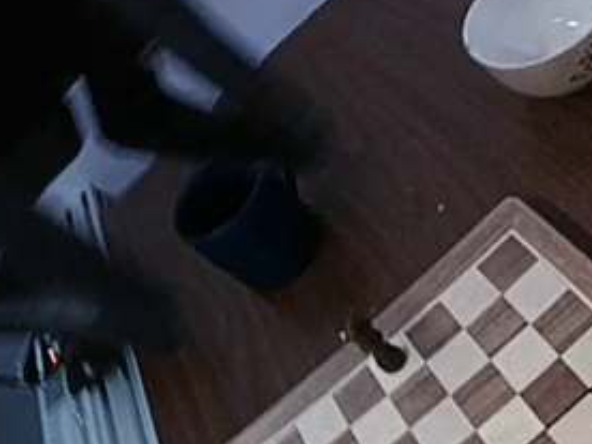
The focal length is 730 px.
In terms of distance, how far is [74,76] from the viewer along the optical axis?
182 millimetres

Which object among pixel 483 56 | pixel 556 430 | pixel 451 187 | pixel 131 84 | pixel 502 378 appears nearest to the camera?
pixel 131 84

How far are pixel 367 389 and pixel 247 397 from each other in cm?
12.5

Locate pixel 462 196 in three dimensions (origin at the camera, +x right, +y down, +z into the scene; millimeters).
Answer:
(121, -19, 523)

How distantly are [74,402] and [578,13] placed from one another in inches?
21.91

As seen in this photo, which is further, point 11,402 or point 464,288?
point 11,402

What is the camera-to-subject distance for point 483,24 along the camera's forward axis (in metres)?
0.53

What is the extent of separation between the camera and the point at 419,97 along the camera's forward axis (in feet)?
2.02

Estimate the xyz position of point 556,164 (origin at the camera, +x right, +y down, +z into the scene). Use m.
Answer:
(0.181, -0.040, 0.484)

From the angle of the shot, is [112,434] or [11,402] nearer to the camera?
[112,434]

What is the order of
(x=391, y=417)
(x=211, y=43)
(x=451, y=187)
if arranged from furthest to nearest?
(x=451, y=187) → (x=391, y=417) → (x=211, y=43)

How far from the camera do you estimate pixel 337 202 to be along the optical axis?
1.973ft

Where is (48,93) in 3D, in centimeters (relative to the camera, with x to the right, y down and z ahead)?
(-6.2, -3.3, 17.4)

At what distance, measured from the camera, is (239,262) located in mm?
556

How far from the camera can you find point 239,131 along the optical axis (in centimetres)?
16.8

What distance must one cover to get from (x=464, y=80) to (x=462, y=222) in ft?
0.48

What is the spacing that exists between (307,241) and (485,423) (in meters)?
0.24

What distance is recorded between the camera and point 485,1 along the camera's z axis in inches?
21.00

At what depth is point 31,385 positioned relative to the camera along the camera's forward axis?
0.72 m

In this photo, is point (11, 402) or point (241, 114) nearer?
point (241, 114)

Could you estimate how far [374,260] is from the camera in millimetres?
539

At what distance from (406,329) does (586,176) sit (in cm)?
15.9

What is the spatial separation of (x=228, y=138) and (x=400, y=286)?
0.35 metres
